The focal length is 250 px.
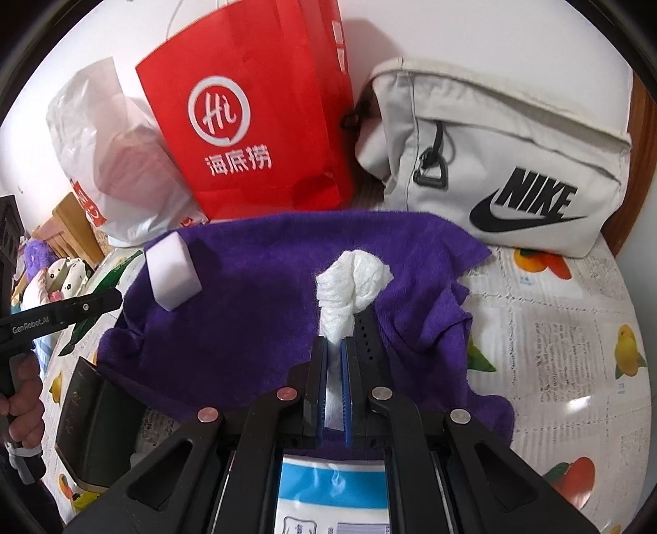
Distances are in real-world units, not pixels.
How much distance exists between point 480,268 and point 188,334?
0.30 m

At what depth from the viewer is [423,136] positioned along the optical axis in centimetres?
19.7

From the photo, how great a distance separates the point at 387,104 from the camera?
190 millimetres

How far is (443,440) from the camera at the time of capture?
5.7 centimetres

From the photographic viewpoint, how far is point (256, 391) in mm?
177

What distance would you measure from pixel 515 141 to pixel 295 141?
0.684 feet

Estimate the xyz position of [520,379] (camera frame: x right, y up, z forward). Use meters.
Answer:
(0.149, -0.080, 0.150)

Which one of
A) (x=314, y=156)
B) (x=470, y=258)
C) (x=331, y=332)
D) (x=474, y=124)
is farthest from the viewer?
(x=314, y=156)

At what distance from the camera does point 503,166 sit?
0.555ft

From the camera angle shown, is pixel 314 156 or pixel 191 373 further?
pixel 314 156

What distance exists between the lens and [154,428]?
16.1 cm

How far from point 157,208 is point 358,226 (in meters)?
0.30

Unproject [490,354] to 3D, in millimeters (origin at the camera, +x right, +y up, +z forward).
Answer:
(127, -61, 170)

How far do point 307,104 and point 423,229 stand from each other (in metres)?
0.16

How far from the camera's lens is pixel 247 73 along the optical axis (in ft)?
0.55

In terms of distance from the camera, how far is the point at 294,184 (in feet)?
0.86

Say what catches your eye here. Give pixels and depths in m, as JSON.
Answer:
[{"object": "grey fabric pouch", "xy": [505, 156], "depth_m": 0.164}, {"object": "black strap", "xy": [368, 341], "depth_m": 0.183}, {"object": "knotted white tissue wad", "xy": [349, 288], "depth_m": 0.119}, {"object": "red paper shopping bag", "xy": [255, 111], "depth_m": 0.201}]

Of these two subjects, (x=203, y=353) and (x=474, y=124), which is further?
(x=203, y=353)
